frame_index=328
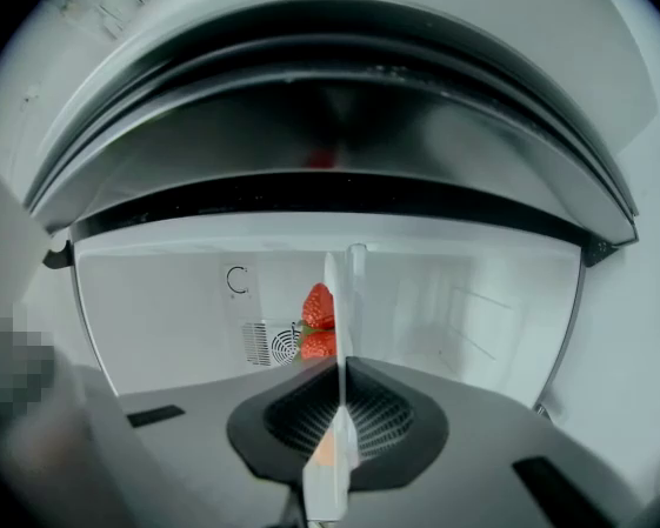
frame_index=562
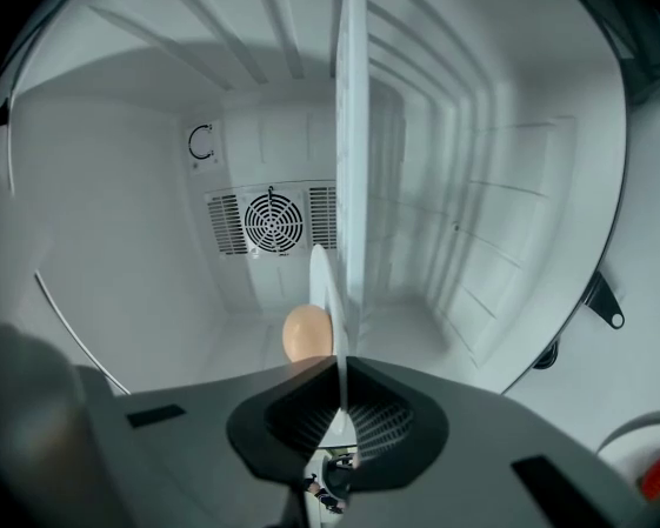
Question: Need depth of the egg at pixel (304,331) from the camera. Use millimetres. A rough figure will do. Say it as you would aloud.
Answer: one hundred thirty-one millimetres

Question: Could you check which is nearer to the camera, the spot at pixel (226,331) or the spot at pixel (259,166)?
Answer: the spot at pixel (259,166)

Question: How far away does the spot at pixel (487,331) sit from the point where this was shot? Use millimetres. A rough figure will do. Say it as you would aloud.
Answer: one hundred fifty-five millimetres

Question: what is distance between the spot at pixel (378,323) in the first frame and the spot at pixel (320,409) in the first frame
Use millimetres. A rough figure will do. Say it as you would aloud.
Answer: two hundred thirty-four millimetres

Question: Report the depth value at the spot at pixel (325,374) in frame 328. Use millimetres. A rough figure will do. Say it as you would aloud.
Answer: eighty-three millimetres

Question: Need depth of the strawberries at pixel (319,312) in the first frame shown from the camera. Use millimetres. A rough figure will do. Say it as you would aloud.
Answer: one hundred thirty-eight millimetres

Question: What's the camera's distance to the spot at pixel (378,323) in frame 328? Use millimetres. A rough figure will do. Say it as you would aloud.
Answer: two hundred ninety-one millimetres

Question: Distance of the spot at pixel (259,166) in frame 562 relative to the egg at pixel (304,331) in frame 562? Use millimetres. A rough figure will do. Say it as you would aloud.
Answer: two hundred nine millimetres

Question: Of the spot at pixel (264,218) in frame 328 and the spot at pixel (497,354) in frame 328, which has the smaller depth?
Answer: the spot at pixel (264,218) in frame 328

